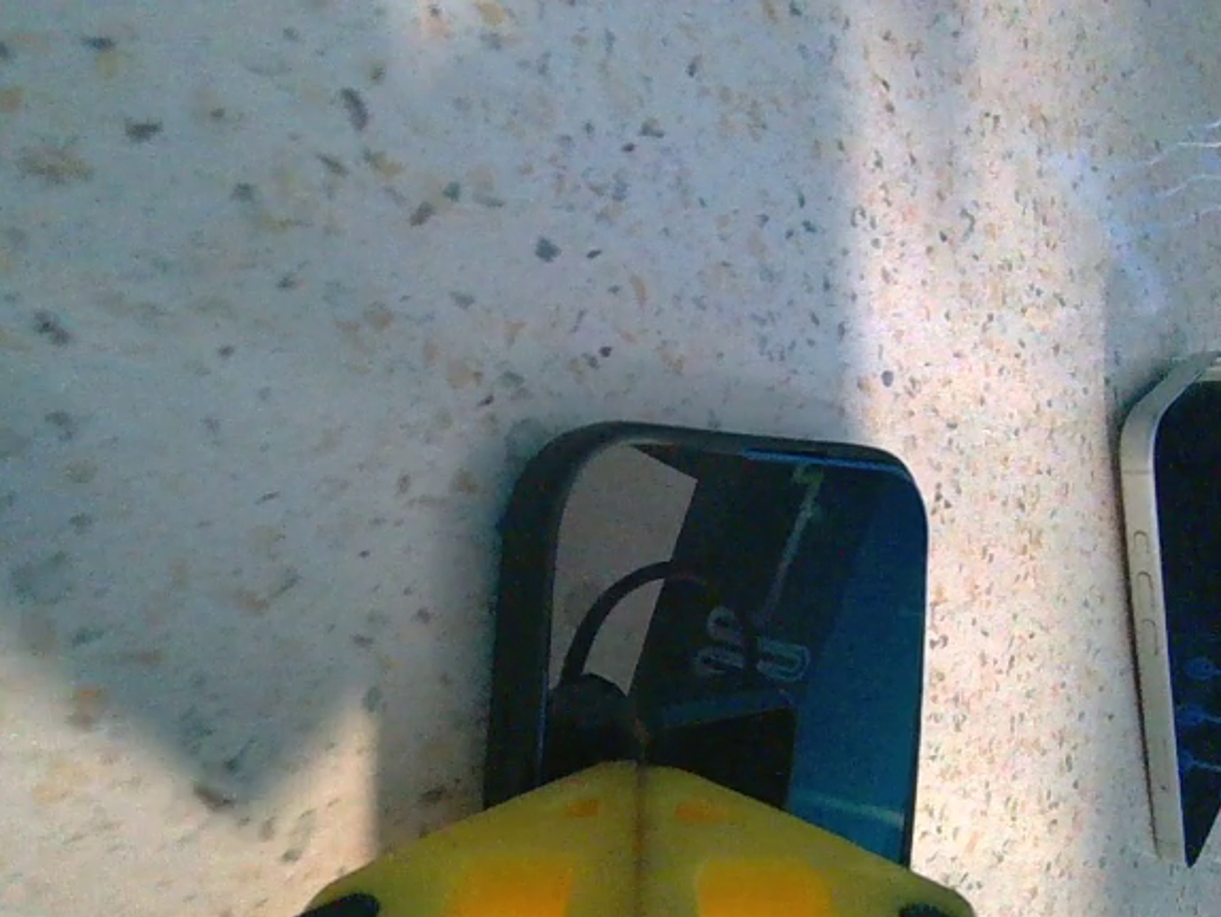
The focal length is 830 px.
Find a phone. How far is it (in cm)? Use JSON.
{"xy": [1179, 477], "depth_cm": 22.0}
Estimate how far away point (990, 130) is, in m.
0.169
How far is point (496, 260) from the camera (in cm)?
9.5
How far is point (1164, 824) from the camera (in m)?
0.243
